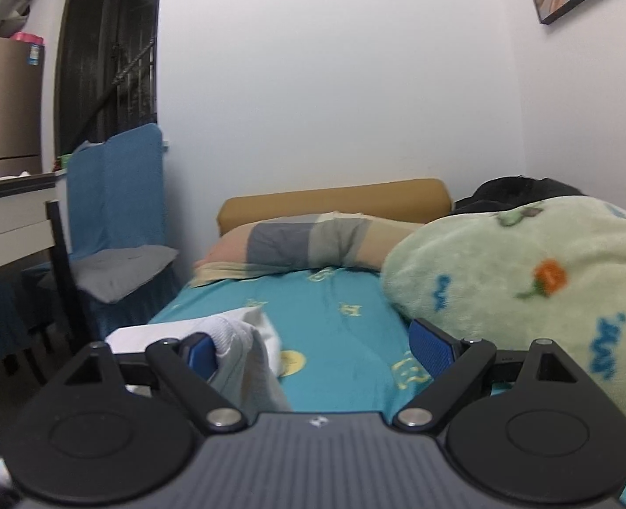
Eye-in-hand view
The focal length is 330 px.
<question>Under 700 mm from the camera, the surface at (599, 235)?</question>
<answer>yes</answer>
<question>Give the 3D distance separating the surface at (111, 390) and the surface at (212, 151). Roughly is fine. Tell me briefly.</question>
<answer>Roughly 1323 mm in a straight line.</answer>
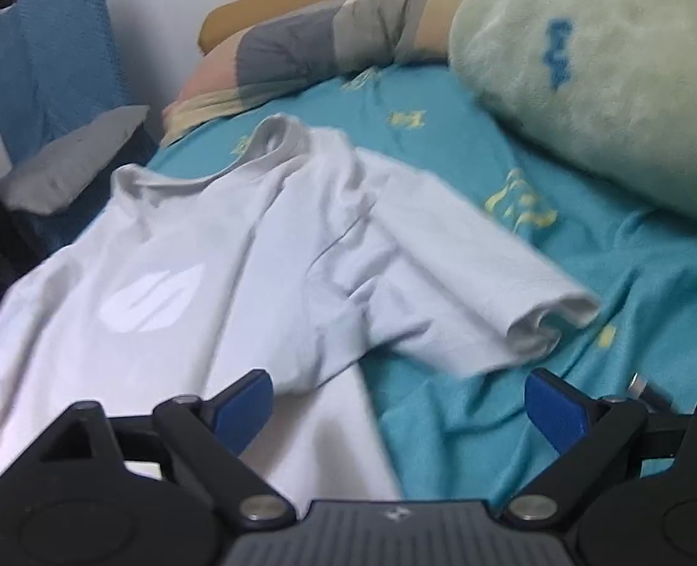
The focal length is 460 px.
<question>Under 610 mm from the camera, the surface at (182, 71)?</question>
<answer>no</answer>
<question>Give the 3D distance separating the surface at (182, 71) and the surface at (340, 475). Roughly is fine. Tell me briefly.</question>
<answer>Roughly 1238 mm in a straight line.</answer>
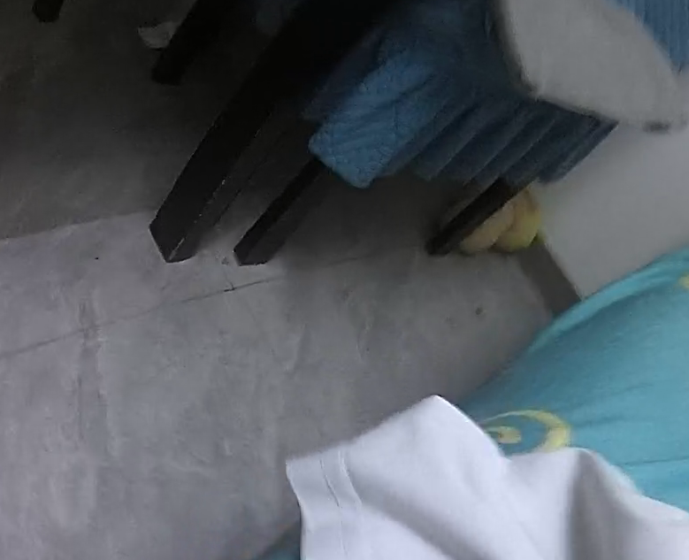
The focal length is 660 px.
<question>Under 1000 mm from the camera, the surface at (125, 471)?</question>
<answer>yes</answer>
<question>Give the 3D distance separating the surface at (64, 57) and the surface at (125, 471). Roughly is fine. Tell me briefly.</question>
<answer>Roughly 534 mm in a straight line.</answer>
